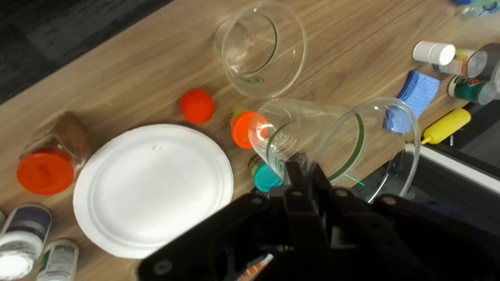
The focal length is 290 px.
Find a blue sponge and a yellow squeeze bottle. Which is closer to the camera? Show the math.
Blue sponge: at (418, 92), depth ≈ 52.3 cm
Yellow squeeze bottle: at (447, 126), depth ≈ 59.8 cm
Depths: 52.3 < 59.8
Closer: blue sponge
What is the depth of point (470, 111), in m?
0.63
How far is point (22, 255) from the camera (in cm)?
30.5
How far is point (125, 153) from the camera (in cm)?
38.2
